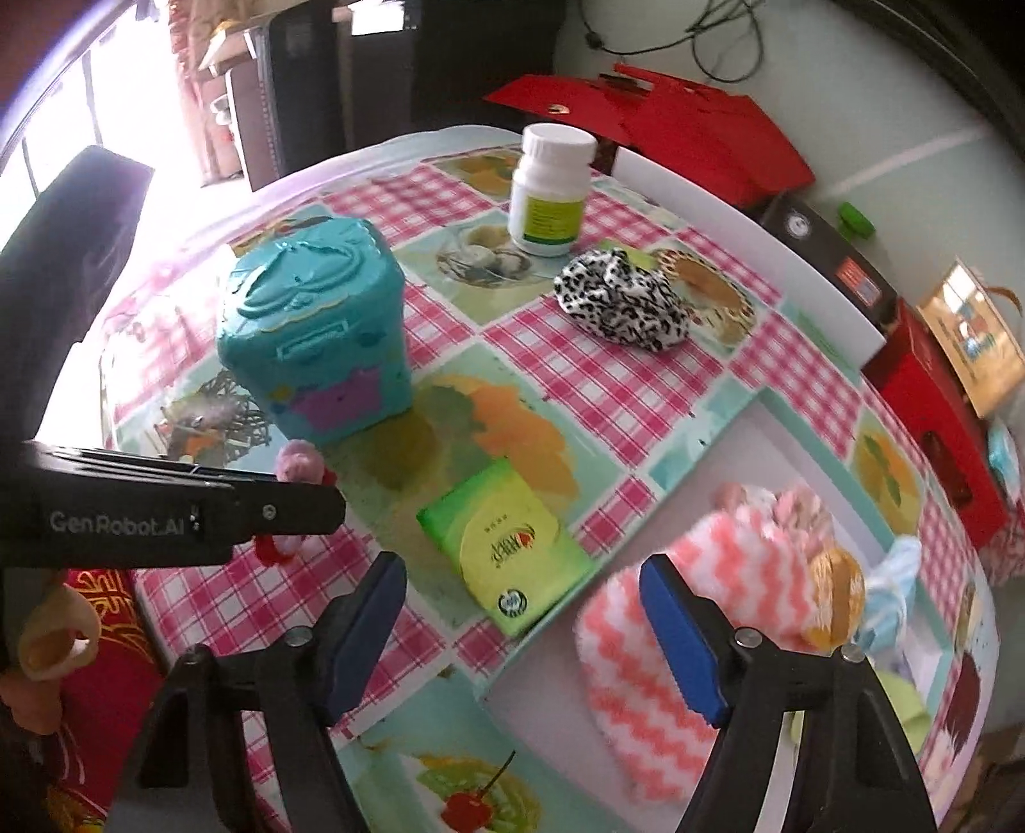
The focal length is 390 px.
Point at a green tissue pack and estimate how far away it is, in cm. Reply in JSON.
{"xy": [512, 552], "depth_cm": 14.9}
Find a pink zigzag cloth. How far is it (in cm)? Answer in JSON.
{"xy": [706, 577], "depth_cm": 11.5}
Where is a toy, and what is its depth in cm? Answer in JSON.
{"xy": [296, 462], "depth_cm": 13.5}
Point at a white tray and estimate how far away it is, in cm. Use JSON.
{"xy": [717, 461], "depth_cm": 20.4}
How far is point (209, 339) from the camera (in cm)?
20.8
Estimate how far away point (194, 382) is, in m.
0.192
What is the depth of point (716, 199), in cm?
34.5
